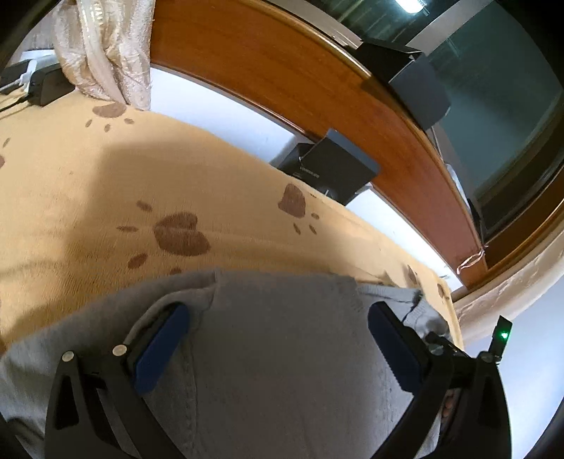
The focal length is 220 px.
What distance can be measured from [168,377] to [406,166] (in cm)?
33.4

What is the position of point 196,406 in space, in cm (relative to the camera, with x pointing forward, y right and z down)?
(8.2, -4.1, 8.5)

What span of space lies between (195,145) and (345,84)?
16.8 centimetres

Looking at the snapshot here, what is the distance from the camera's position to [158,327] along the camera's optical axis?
0.077 meters

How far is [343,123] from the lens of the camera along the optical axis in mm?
216

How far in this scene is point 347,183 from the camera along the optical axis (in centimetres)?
26.1

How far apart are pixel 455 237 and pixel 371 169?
31.6 cm

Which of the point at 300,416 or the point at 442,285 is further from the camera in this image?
the point at 442,285

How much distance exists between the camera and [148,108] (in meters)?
0.189

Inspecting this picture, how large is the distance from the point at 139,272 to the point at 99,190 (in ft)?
0.228

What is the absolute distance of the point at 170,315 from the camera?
8.6 centimetres

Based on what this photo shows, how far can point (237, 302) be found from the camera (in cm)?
12.1

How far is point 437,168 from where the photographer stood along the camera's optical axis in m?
0.242

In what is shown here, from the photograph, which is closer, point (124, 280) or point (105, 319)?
point (105, 319)

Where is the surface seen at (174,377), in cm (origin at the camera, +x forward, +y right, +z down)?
(8.5, -5.2, 6.9)

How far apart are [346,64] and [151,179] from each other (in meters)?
0.212

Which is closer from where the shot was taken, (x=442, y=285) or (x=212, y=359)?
(x=212, y=359)

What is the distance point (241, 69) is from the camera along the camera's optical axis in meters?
0.170

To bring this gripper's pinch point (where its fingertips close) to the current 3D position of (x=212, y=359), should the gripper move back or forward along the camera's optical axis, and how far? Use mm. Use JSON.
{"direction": "back", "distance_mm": 31}

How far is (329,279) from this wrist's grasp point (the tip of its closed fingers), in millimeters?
58

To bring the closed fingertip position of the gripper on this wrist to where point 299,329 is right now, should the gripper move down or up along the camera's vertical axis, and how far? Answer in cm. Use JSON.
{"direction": "down", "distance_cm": 2.4}

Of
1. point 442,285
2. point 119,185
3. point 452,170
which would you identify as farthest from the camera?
point 442,285

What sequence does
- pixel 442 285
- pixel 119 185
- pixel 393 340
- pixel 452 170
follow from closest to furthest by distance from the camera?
pixel 393 340
pixel 119 185
pixel 452 170
pixel 442 285

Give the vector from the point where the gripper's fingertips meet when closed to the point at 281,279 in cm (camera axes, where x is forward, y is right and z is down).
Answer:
(1.5, 0.3, -0.9)

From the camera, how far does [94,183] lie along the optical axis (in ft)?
0.363

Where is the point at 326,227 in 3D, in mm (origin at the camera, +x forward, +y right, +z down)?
(248, 58, -16)

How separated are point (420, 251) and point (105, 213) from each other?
529mm
